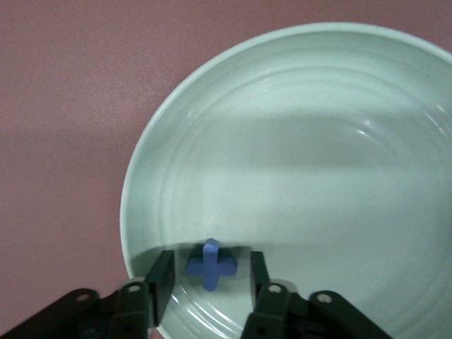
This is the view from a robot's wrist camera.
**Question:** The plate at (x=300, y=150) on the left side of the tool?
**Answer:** no

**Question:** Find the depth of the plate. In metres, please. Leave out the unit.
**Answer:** 0.149

